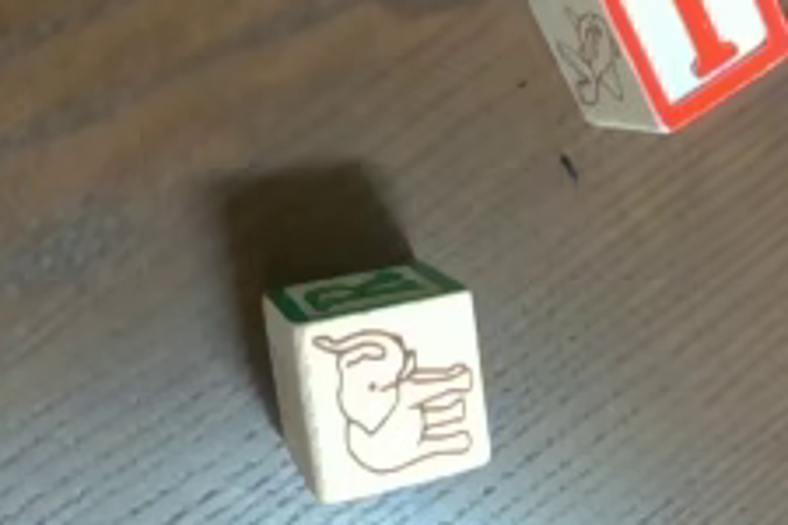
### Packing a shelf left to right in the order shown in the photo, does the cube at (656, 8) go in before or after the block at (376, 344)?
after

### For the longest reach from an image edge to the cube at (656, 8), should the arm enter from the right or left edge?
left

